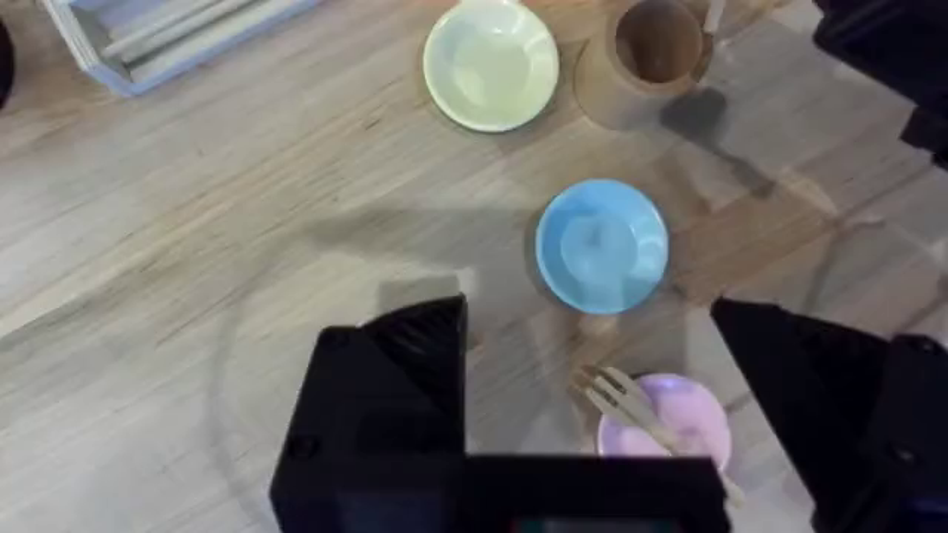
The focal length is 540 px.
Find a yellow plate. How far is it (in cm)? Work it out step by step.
Position in the image: (492, 65)
Edge pixels: (421, 66), (559, 66)
Apparent span = 559 − 421 = 138 px
Actual span ≈ 8.2 cm
Depth = focal length × actual span ÷ apparent span = 540 × 8.2 ÷ 138 = 32.1 cm
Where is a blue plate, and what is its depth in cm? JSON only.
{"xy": [600, 243], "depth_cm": 32.6}
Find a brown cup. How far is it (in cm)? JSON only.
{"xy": [651, 54], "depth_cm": 30.2}
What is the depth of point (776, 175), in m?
0.338
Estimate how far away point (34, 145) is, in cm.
31.5
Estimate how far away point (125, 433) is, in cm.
31.2
